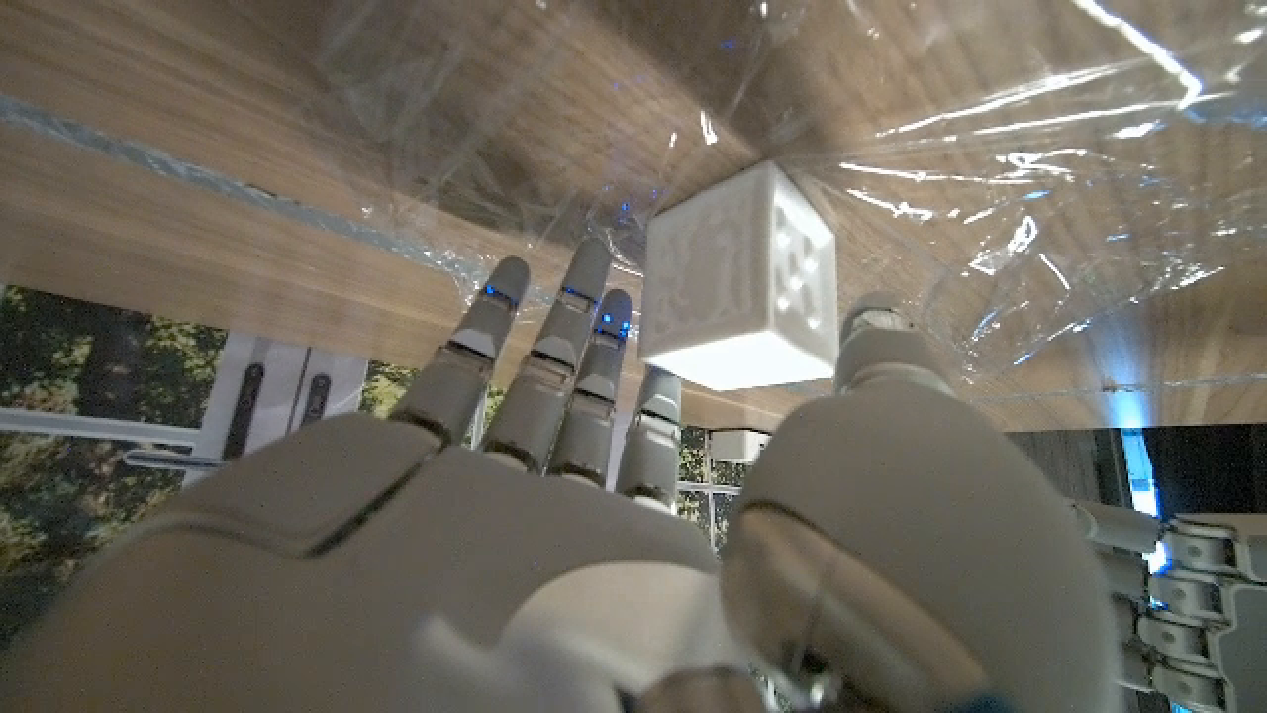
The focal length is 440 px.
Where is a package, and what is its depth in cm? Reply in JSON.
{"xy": [743, 280], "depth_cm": 13.2}
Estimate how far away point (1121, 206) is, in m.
0.15
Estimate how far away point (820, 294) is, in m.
0.14
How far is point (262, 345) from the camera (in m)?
0.37
